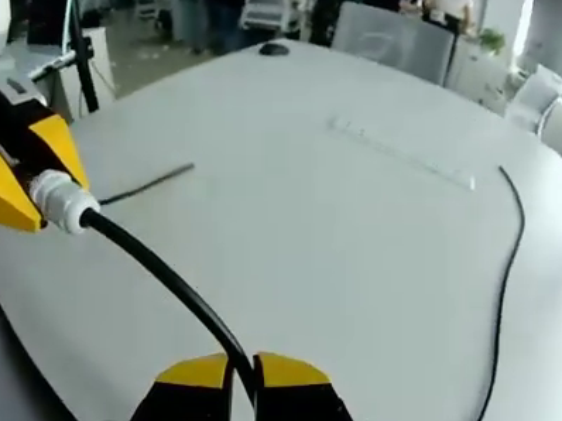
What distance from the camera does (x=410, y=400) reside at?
0.217 meters

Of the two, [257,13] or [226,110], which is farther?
[257,13]

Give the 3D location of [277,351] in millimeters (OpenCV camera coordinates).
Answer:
(0, 125, 248)

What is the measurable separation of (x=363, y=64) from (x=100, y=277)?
0.994 m

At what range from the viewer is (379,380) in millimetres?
232

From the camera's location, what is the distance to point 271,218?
0.363 metres

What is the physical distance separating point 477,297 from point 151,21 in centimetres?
482.9

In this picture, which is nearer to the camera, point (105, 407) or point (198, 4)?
point (105, 407)

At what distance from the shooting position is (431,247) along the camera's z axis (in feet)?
1.163

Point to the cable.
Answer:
[164,269]

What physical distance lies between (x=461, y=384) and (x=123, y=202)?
458 mm

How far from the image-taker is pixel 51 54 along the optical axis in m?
0.421

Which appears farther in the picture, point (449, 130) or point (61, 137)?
point (449, 130)

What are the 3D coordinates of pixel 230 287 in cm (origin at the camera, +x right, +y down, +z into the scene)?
(-4.9, 7.7, 28.9)

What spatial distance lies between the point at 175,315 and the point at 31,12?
835 mm

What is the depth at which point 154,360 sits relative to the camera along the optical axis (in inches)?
8.80

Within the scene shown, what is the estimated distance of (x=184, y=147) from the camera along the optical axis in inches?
17.95

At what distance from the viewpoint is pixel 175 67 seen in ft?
9.194
